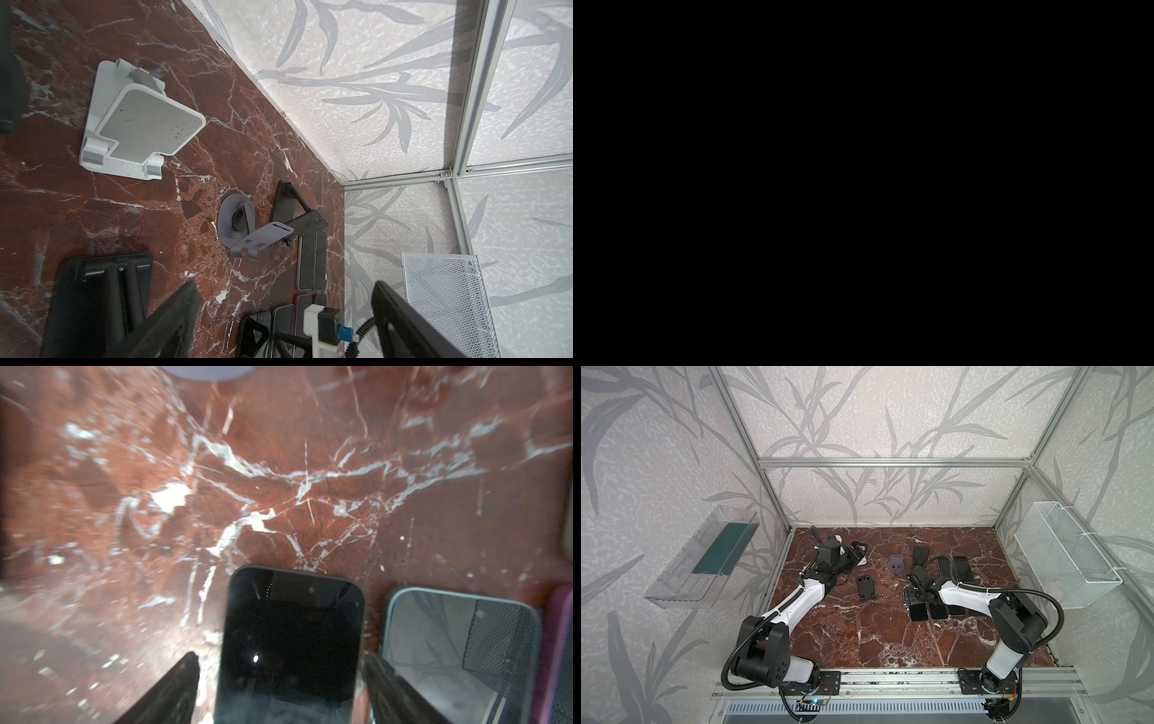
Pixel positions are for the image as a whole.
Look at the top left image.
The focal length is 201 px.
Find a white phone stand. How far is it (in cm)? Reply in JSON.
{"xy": [145, 123], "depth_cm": 17.3}
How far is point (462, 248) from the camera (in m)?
0.608
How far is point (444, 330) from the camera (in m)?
0.566
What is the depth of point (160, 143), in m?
0.198
